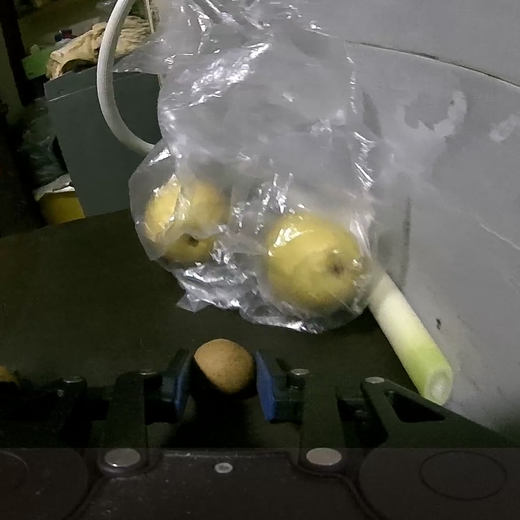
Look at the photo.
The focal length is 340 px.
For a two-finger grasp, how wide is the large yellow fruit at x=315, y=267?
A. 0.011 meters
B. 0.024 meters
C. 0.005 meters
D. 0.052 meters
D.
